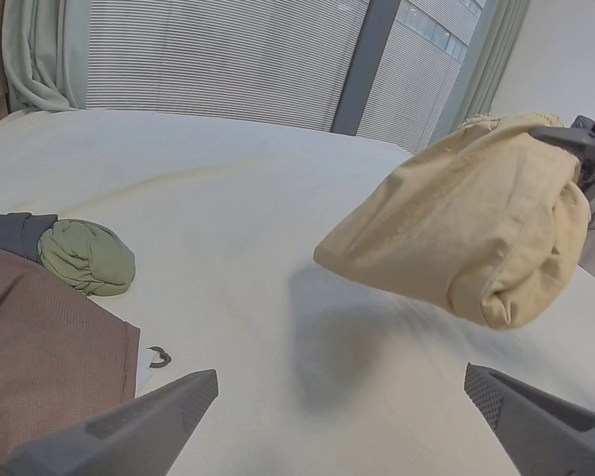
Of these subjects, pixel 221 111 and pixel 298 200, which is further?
pixel 221 111

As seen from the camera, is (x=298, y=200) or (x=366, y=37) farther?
(x=366, y=37)

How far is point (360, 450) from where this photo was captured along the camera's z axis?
0.194 meters

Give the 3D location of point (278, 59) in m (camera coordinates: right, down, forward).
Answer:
(-0.112, -0.867, 1.166)

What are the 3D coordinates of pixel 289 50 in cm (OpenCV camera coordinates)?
(-6.5, -92.0, 115.3)

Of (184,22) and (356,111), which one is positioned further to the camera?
(356,111)

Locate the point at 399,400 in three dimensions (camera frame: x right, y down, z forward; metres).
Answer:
(0.103, 0.173, 0.241)

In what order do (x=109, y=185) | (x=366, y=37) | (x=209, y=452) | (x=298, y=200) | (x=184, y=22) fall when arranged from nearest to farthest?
(x=209, y=452)
(x=109, y=185)
(x=298, y=200)
(x=184, y=22)
(x=366, y=37)

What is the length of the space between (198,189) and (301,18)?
3.732ft

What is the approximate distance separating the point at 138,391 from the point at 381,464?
22.3cm

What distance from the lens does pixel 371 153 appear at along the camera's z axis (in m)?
1.139

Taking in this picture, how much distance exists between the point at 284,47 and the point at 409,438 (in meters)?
1.468

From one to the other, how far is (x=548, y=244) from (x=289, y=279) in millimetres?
299

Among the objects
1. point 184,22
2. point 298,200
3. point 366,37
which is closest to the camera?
point 298,200

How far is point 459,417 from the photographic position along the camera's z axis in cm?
22.5

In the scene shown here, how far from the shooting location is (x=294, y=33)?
1110 mm

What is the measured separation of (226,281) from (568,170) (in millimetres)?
363

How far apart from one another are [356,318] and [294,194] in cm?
33.2

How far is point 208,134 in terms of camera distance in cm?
80.1

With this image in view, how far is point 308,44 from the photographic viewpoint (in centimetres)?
116.7

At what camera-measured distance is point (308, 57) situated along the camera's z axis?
1.213 metres

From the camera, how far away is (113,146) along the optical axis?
0.586 m

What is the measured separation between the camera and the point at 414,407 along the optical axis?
9.21 inches
